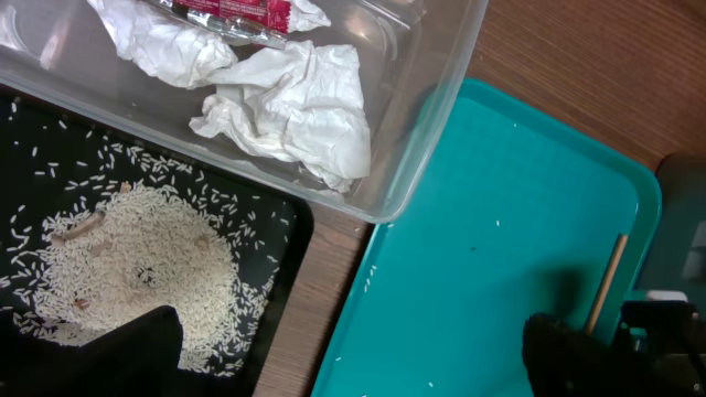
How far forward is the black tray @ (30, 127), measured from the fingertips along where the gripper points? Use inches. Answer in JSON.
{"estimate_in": 7.4}
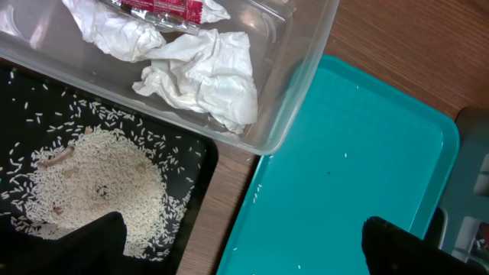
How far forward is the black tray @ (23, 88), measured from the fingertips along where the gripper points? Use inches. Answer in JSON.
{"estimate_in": 7.4}
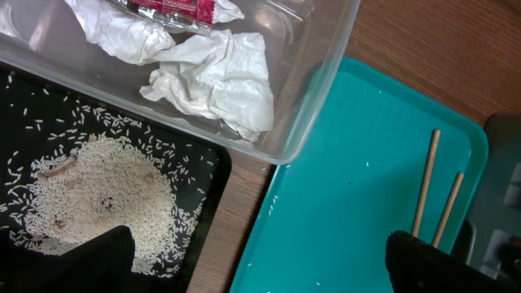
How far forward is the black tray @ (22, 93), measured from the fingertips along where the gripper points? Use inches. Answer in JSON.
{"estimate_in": 7.4}
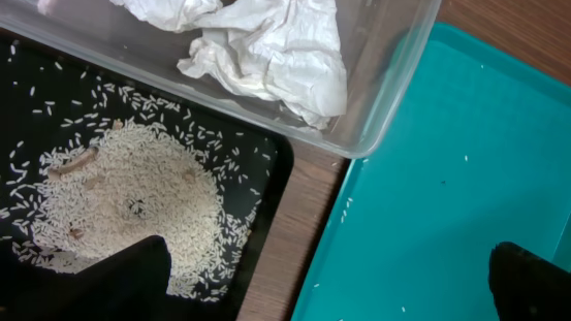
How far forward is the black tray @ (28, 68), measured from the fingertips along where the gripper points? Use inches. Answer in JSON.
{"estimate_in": 7.4}
